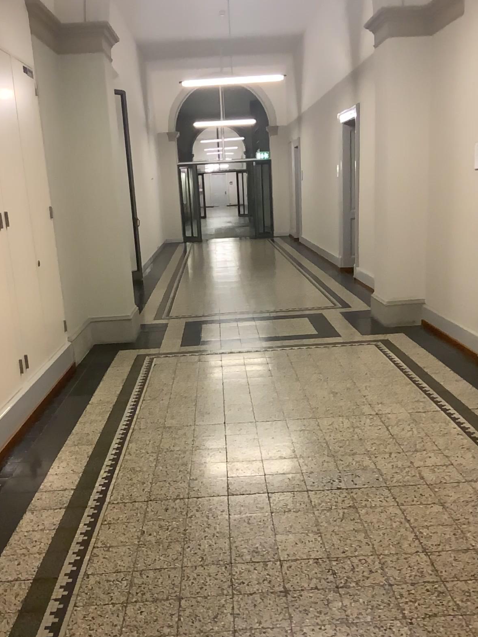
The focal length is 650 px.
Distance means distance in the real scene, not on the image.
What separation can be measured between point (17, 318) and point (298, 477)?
2.25 m

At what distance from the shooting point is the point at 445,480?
3233mm

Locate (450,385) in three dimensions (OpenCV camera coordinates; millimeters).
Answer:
(1509, 478, 4625)

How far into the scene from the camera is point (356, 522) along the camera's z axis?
288 centimetres

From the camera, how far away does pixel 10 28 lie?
4688 mm

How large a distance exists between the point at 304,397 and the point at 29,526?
2.15 meters

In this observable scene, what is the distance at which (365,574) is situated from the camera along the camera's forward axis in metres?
2.49

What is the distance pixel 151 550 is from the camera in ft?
9.02

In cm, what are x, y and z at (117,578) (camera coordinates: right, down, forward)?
(-48, 104, 257)

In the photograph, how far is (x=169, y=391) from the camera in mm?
4730

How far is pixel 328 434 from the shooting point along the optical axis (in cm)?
390

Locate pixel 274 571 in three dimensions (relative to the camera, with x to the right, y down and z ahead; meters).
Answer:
(0.14, 1.00, 2.55)

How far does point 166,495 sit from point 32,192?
9.15 ft

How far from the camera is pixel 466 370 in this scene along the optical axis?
4.96 meters

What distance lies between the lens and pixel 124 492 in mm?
3281
